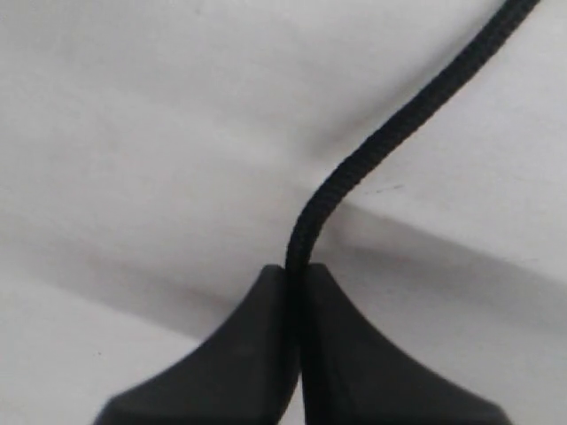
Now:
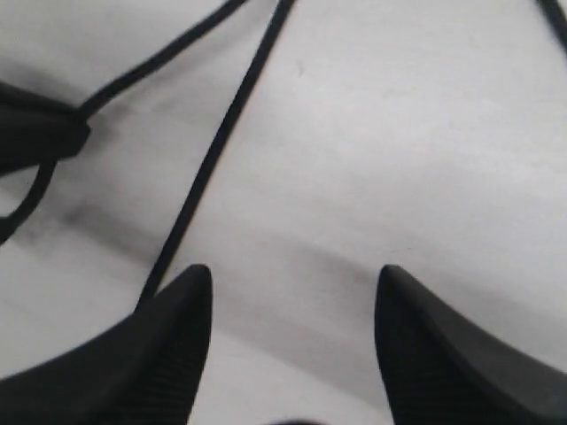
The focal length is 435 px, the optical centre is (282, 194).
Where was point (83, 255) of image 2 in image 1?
out of view
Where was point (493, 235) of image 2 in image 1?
[524, 167]
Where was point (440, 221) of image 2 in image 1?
[447, 149]
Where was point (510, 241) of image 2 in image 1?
[549, 176]
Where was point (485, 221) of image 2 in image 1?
[514, 147]
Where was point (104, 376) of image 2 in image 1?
on the gripper
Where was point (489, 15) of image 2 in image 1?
out of view
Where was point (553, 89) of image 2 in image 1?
out of view
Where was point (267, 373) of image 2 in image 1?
hidden
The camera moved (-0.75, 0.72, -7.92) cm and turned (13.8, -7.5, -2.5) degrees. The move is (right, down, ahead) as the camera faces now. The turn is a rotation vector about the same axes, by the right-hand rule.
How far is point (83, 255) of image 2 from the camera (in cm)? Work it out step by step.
Same point in image 1: out of view, so can't triangulate
Depth by eye ≈ 25.6 cm
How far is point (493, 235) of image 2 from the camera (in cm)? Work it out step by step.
Same point in image 1: (524, 167)
Lens distortion: small
With the camera's turn undone = (524, 167) rotated by (-13.8, 7.5, 2.5) degrees = (609, 288)
Disparity in x = 609 − 493 = 116 px
Pixels from centre = 609 − 282 = 327 px
Depth = (focal length × move right − pixels from centre × move ahead) ÷ disparity = (435 × (-0.75) − 327 × (-7.92)) ÷ 116 = (-326.25 − (-2589.84)) ÷ 116 = 2263.59 ÷ 116 = 19.5 cm
